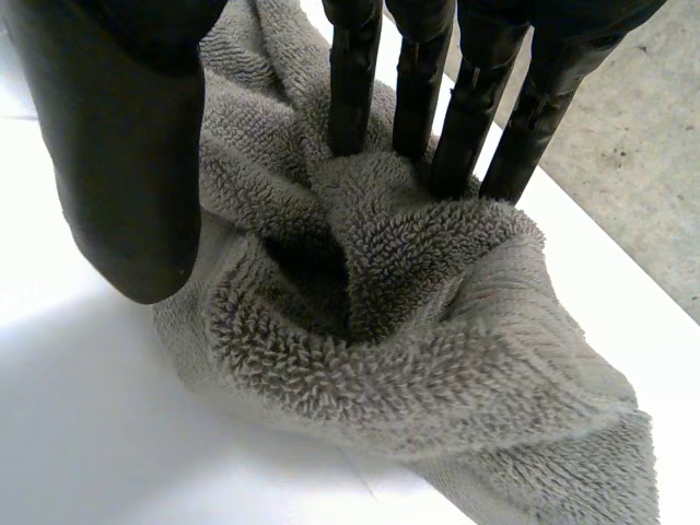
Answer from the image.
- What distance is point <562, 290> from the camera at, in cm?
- Approximately 41.5 cm.
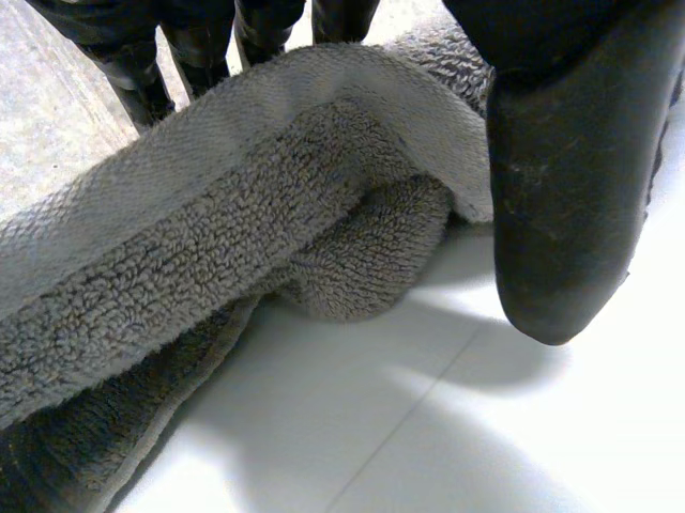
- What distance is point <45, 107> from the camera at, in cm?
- Approximately 48.1 cm.
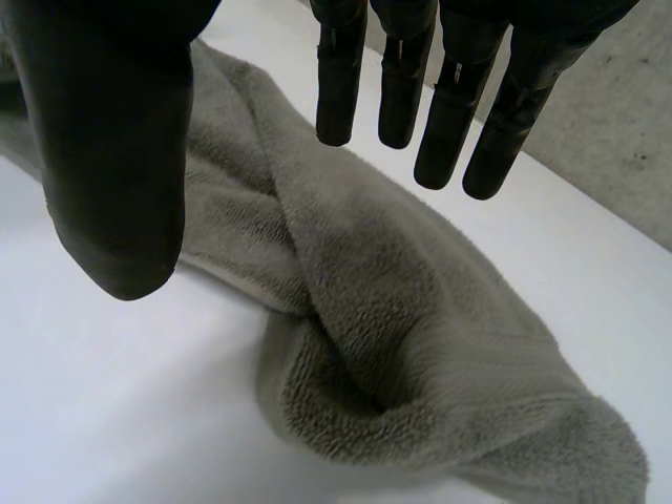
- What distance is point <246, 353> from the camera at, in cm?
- Approximately 27.6 cm.
